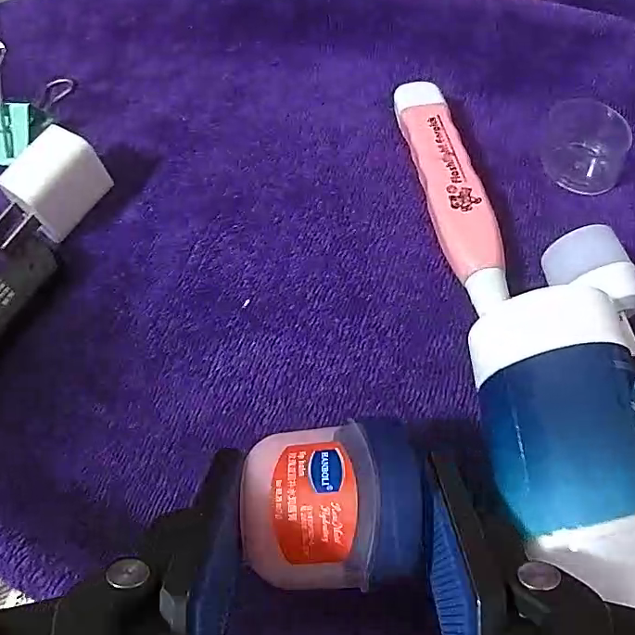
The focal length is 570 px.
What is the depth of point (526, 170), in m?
0.170
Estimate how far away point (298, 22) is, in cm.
19.2
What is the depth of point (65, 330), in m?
0.162
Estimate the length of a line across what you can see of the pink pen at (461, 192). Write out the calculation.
True size ≈ 1.7 cm
Edge pixels: (427, 204), (482, 185)
Size in the image = √((482 − 427)² + (204 − 185)²) = 58 px
